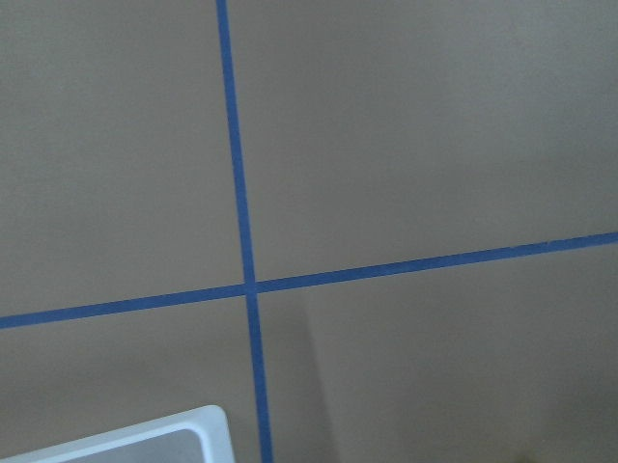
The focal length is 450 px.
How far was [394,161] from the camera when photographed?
41.1cm

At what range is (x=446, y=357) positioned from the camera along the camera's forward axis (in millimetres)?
383

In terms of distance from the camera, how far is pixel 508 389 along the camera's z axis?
1.245 ft

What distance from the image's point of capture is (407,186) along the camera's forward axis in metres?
0.407

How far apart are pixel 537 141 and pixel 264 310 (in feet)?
0.965

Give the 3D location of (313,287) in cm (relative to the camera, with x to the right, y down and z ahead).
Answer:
(0.3, 4.7, 39.1)

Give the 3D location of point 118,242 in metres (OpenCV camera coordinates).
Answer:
(-0.168, 0.007, 0.395)

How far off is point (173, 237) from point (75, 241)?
85mm

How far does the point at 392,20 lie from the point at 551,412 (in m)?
0.382

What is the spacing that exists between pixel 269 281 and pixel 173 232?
0.315 feet

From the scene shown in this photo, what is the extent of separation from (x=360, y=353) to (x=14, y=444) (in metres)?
0.295

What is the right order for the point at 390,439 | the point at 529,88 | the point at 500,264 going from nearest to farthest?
the point at 390,439 → the point at 500,264 → the point at 529,88

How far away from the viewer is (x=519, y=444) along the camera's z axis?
1.220 feet

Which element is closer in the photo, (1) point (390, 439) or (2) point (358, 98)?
(1) point (390, 439)

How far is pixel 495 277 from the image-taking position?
1.295 feet

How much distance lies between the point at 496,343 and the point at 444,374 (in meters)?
0.053

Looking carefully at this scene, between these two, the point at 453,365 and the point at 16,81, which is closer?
the point at 453,365

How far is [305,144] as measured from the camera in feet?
1.355

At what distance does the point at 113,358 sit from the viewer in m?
0.379

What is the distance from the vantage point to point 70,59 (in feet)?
1.389

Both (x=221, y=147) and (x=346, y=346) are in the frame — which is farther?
(x=221, y=147)

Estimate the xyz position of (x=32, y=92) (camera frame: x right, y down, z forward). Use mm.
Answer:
(-258, -133, 417)

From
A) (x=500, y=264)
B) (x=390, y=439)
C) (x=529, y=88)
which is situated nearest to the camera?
(x=390, y=439)
